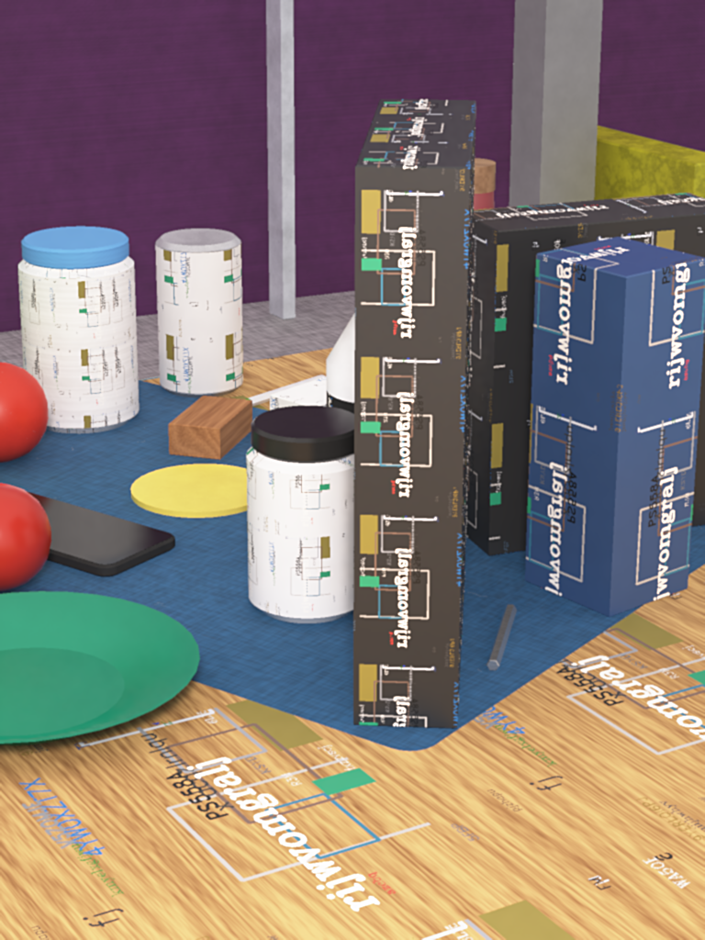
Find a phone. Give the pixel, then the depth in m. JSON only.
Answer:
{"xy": [100, 540], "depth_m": 1.274}

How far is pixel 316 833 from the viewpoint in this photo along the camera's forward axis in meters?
0.948

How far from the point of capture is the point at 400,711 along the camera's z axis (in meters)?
1.046

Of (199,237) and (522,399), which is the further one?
(199,237)

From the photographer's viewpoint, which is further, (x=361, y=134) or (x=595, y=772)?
(x=361, y=134)

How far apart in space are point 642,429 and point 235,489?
1.083 feet

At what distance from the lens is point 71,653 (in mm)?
1125

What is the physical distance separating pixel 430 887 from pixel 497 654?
0.773ft

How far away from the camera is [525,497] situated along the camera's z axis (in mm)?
1267

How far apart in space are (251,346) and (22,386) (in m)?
2.853

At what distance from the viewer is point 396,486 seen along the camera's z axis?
39.55 inches

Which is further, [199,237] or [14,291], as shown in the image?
[14,291]

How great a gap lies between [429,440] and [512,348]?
0.249m

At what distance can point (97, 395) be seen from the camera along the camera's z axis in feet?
4.869

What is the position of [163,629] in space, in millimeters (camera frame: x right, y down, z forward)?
(-105, 89, 1121)

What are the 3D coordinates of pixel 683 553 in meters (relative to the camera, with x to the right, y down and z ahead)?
(0.199, 0.050, 1.211)

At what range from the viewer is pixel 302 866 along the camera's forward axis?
920 mm

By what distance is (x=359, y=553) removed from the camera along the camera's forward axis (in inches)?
40.08
